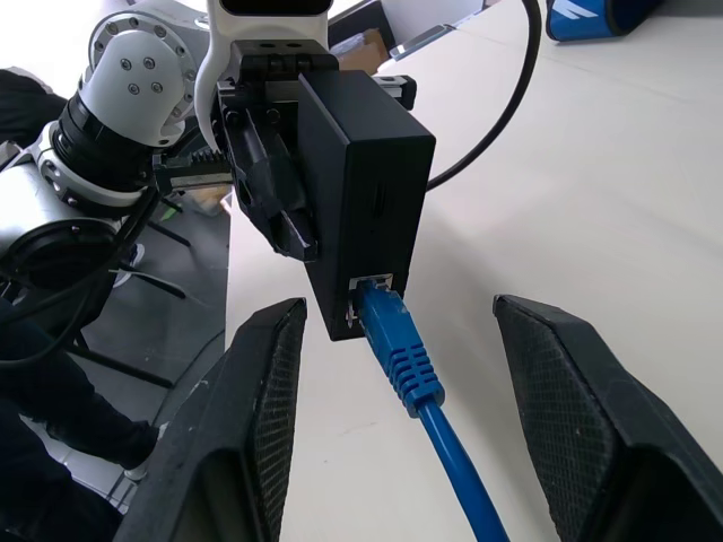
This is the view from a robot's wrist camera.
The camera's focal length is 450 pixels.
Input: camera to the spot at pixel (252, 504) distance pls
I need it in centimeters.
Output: 6.2 cm
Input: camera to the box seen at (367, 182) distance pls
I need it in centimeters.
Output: 9.7 cm
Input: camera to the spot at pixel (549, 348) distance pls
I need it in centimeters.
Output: 7.5 cm
